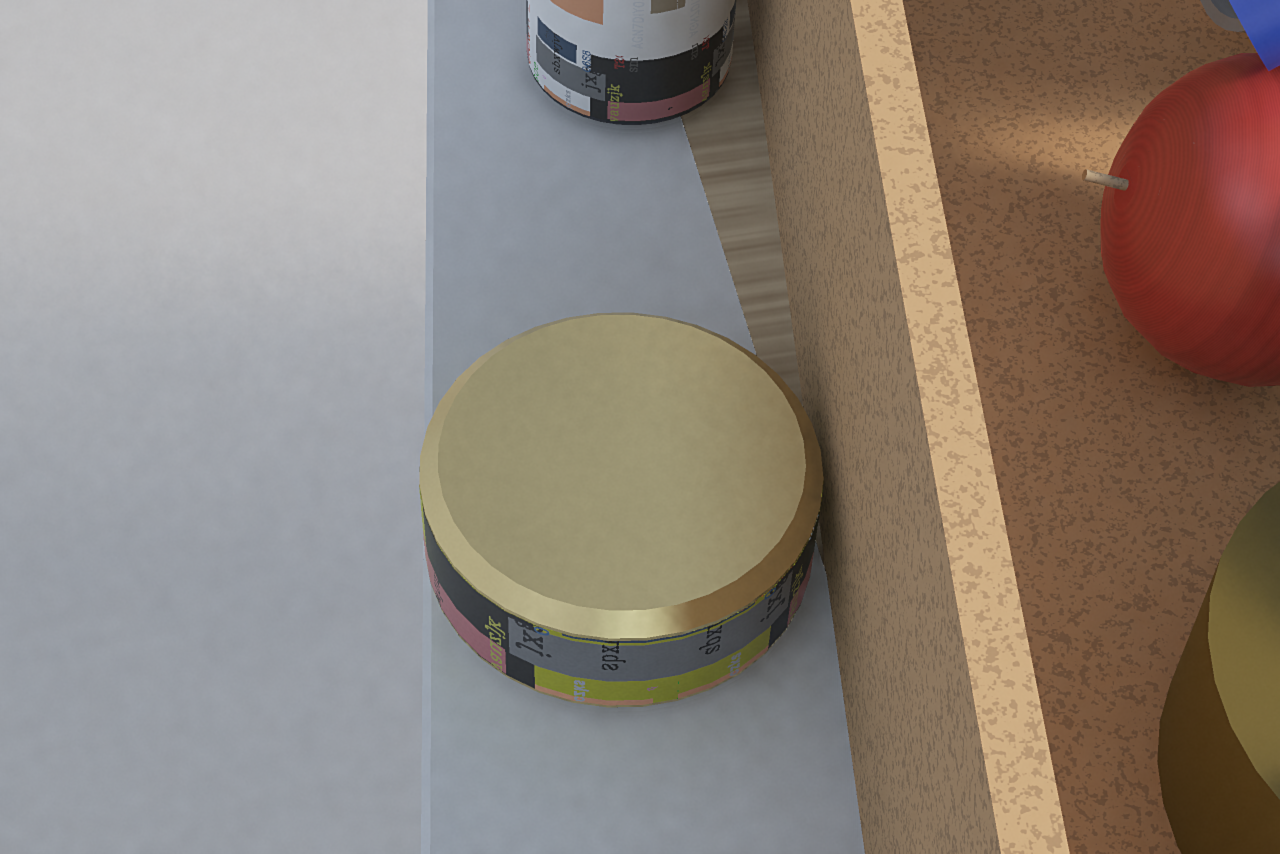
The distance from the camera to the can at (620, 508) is 48.0 cm.
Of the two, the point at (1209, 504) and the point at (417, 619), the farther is the point at (417, 619).
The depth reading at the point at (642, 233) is 57.3 cm.
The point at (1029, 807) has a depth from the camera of 34.5 cm.
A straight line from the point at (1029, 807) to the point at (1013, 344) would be 22.1 cm long.
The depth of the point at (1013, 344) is 55.1 cm.
